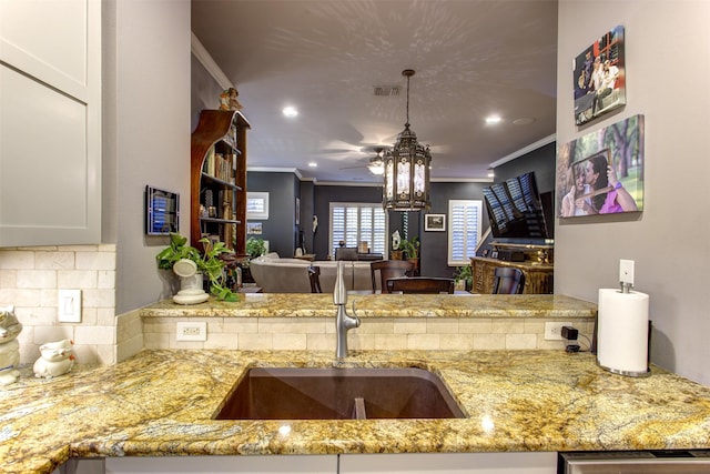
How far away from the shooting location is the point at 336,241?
9398 mm

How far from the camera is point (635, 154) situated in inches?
50.6

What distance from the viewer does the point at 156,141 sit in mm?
1469

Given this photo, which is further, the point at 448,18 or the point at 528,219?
the point at 528,219

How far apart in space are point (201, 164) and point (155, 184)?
1.80ft

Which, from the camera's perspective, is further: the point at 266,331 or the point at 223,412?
the point at 266,331

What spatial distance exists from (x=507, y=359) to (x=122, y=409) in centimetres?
125

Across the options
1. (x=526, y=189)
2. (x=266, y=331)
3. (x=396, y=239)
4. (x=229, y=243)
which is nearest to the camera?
(x=266, y=331)

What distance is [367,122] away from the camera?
430cm

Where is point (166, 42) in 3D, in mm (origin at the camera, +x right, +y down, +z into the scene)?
(-836, -863, 1556)

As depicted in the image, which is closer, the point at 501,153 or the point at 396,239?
the point at 501,153

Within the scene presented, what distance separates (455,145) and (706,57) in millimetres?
4536

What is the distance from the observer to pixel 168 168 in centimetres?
157

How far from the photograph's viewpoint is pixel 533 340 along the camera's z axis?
1.42 meters

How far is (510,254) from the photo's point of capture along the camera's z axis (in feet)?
17.1

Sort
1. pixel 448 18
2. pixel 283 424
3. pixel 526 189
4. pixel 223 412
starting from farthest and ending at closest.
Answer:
pixel 526 189
pixel 448 18
pixel 223 412
pixel 283 424

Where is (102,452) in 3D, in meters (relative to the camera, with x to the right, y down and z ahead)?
(-0.56, 0.48, 0.78)

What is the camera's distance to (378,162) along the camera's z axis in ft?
16.9

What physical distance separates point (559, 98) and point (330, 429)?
188 centimetres

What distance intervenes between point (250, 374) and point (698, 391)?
4.65 ft

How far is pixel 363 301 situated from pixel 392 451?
80 centimetres

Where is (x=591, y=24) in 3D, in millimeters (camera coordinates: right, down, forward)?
(1057, -946, 1562)

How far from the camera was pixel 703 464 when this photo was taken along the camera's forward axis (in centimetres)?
81
